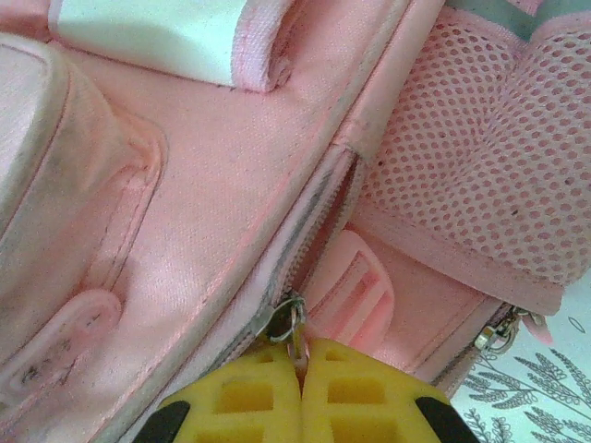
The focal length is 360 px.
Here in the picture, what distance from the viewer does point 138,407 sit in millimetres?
76

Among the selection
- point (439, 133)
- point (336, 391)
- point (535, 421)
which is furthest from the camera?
point (535, 421)

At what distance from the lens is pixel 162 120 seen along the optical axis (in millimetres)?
97

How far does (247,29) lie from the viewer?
8.3 centimetres

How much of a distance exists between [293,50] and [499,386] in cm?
15.7

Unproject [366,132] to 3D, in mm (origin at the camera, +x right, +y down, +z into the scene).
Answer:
(15, -19, 79)

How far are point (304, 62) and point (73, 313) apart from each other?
0.08m

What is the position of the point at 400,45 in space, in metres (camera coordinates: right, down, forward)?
(0.023, -0.039, 0.080)

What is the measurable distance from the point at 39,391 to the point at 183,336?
4.0 centimetres

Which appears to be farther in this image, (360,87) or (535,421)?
(535,421)

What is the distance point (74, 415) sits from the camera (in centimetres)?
8.1

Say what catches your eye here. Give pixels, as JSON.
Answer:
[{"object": "pink clip", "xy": [355, 281]}]

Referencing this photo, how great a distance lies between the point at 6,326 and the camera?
0.08 m

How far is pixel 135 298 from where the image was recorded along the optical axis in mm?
85

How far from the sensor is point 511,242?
0.291 ft

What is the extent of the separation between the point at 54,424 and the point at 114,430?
1.8cm

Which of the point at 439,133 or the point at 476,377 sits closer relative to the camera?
the point at 439,133

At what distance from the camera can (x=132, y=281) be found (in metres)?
0.09
